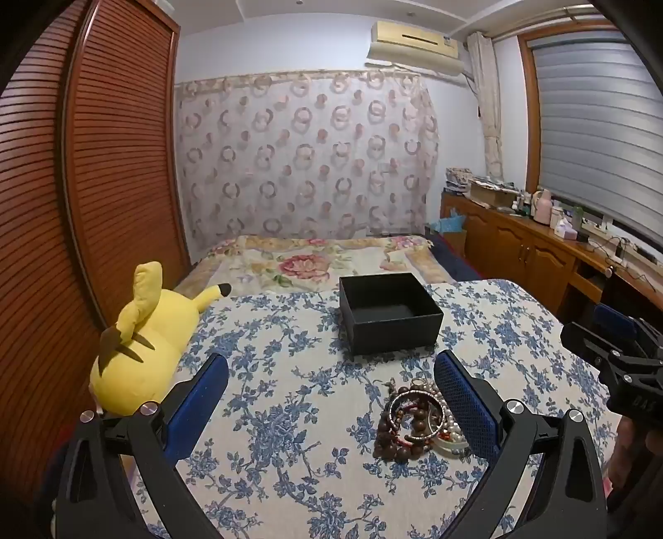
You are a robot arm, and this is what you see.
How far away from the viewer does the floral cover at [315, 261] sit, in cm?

Around 131.3 centimetres.

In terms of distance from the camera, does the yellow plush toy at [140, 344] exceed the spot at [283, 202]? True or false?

False.

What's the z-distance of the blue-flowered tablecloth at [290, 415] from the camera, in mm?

Around 255 millimetres.

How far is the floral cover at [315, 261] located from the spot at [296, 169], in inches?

Around 43.4 inches.

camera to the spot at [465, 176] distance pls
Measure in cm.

Around 193.5 centimetres.

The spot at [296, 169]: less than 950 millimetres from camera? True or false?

False.

